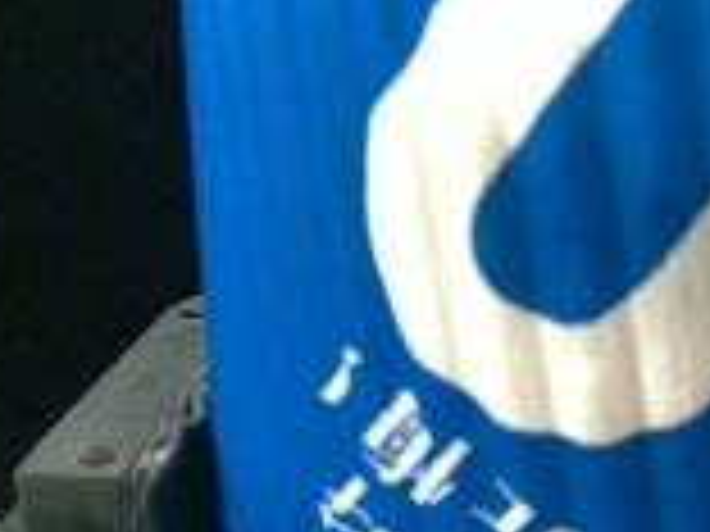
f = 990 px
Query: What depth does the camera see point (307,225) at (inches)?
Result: 2.2 inches
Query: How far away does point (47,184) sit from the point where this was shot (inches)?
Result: 45.0 inches
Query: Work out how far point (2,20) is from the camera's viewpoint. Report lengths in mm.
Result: 1087 millimeters
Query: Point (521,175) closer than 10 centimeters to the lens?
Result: Yes
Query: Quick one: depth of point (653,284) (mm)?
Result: 49 millimeters
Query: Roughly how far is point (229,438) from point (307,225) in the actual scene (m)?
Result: 0.019 meters
